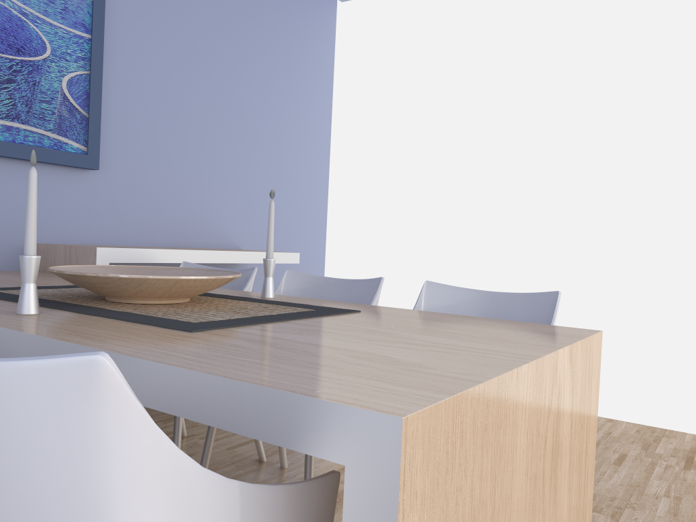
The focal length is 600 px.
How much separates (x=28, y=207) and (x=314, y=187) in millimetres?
3108

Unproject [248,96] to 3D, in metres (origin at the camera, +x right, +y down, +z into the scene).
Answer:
(-0.61, -1.02, 3.71)

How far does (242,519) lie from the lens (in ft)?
2.18

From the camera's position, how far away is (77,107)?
272cm

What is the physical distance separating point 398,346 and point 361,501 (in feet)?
1.48

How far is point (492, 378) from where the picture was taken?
2.77 feet

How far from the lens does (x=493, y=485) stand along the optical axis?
867mm

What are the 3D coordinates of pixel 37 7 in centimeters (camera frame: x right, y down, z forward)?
(-131, -107, 255)

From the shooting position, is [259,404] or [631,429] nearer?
[259,404]

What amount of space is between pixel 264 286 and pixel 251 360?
1.01 m

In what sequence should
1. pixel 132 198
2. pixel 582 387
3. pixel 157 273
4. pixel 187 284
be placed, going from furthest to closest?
pixel 132 198
pixel 157 273
pixel 187 284
pixel 582 387

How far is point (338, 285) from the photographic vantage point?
2244mm

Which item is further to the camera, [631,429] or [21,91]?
[631,429]

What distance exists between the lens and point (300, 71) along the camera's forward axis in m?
4.11

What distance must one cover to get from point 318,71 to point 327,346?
11.7ft

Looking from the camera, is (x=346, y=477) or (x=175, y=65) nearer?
(x=346, y=477)

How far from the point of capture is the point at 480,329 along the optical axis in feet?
4.47

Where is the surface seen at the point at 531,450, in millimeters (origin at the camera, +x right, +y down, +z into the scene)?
(310, 320, 1018)

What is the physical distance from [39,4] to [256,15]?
4.81ft

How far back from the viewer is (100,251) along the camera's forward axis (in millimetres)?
2419

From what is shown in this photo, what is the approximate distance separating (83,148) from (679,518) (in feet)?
9.29

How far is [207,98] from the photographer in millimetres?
3443

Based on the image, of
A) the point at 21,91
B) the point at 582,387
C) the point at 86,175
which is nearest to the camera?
the point at 582,387
